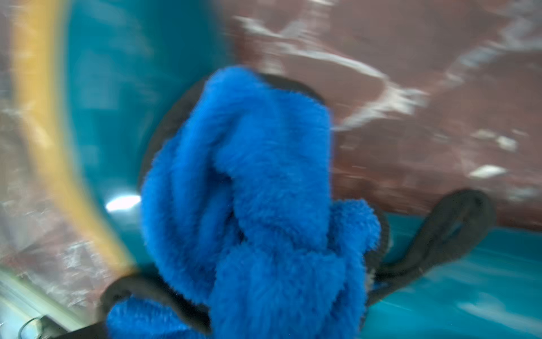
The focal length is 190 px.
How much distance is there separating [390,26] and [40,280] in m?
0.53

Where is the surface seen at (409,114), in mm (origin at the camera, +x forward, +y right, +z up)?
(100, 75, 26)

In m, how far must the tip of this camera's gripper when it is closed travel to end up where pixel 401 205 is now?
0.09

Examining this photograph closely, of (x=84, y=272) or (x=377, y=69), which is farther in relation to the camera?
(x=84, y=272)

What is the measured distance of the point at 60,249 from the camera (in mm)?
257

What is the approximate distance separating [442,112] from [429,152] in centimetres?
1.9

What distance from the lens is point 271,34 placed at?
11.2 centimetres

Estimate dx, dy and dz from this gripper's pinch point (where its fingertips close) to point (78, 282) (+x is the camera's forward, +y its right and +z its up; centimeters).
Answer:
(16.8, -26.2, -9.8)

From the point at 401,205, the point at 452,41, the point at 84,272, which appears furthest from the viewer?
the point at 84,272

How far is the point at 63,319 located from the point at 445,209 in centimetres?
50.8

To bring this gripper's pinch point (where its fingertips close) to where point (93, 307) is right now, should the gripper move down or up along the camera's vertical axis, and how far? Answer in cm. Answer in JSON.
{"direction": "down", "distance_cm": 13.2}

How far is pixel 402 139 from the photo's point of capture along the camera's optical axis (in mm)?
103

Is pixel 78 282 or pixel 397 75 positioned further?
pixel 78 282

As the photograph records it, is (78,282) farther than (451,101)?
Yes

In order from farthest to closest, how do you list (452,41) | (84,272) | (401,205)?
(84,272) → (401,205) → (452,41)

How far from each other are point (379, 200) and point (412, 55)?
0.07 m

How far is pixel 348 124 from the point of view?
0.11 meters

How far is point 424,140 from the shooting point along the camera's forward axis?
100 millimetres

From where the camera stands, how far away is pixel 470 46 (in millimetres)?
87

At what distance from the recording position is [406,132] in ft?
0.34

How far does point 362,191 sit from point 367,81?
59 millimetres

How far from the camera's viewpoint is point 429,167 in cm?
10.2

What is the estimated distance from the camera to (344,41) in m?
0.10

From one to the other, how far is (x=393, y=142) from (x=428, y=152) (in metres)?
0.02

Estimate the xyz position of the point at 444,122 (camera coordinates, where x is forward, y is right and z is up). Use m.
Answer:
(0.096, 0.090, 0.021)

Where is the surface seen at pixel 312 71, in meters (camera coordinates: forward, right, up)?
(0.110, 0.027, 0.051)

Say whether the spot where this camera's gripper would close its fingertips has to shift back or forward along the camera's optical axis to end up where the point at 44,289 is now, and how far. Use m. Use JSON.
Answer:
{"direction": "forward", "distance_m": 0.210}
